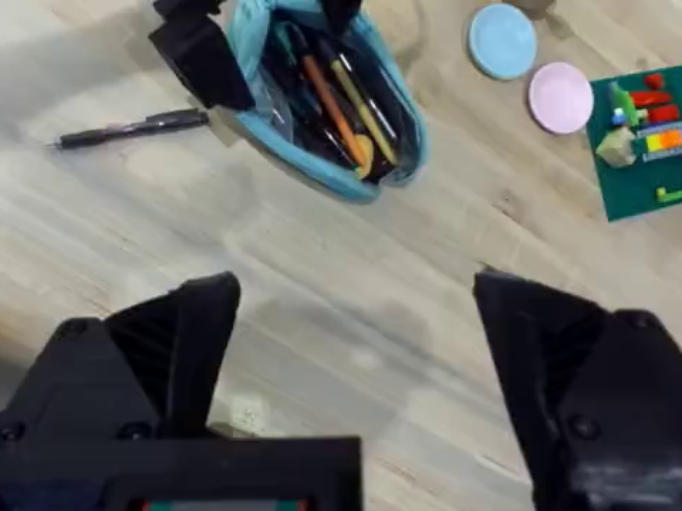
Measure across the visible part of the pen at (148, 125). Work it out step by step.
Real size ~ 13.3 cm
Edges: (54, 142), (206, 115)
Size in pixels = sqrt((206 - 54)**2 + (142 - 115)**2) = 154 px
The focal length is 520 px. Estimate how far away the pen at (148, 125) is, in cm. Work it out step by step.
Distance from the camera = focal length * real size / size in pixels = 520 * 13.3 / 154 = 44.9 cm
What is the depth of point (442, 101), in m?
0.550
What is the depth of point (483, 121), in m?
0.560
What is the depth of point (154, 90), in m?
0.483
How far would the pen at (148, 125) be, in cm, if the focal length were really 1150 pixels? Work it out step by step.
Distance from the camera = focal length * real size / size in pixels = 1150 * 13.3 / 154 = 99.3 cm
